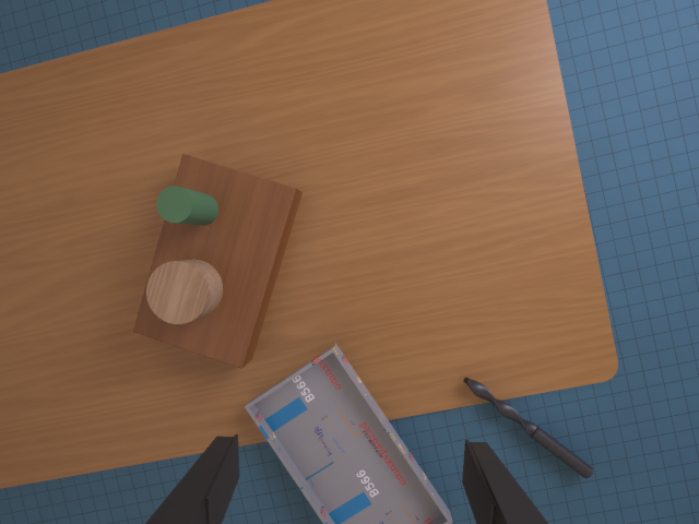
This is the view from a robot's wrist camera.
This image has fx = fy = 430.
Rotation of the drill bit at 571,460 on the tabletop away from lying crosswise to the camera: 37 degrees
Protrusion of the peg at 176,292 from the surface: 2.1 cm
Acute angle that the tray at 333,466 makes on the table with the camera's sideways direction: 56 degrees
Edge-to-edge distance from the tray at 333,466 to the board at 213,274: 2.0 cm
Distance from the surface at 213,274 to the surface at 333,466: 13.7 cm
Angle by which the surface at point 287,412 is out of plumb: 90 degrees
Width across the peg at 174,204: 1.8 cm
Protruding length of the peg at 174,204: 3.3 cm
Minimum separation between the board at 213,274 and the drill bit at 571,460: 12.5 cm
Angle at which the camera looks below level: 85 degrees
